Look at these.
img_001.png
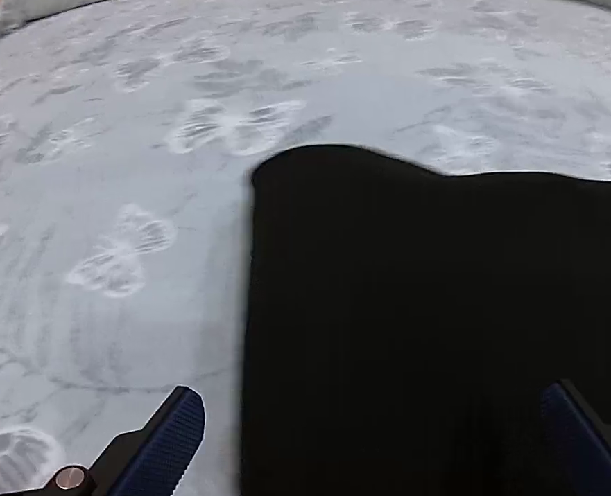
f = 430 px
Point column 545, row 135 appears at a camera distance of 33 cm.
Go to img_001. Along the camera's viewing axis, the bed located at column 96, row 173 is 32 cm out.
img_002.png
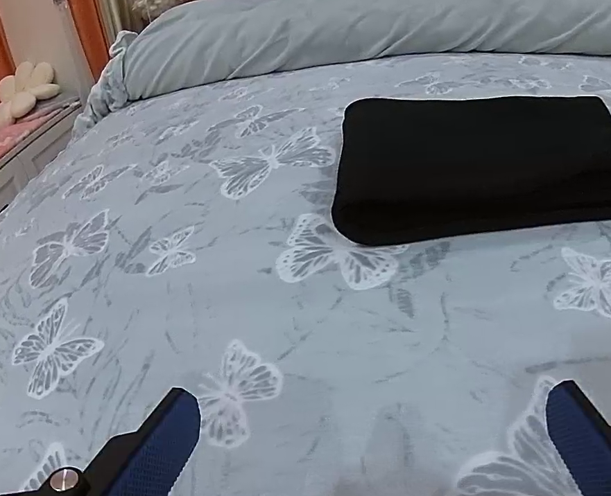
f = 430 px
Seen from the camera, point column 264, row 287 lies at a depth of 33 cm.
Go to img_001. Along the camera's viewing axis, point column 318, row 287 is 20 cm out.
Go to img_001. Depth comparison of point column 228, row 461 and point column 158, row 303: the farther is point column 158, row 303.
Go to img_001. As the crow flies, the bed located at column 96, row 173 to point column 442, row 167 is 28 cm.
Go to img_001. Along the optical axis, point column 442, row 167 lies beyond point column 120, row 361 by 9 cm.
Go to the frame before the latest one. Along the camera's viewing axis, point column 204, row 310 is 23 cm out.
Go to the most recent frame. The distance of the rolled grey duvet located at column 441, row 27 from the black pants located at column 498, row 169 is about 64 cm.
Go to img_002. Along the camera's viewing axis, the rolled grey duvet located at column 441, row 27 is 78 cm out.
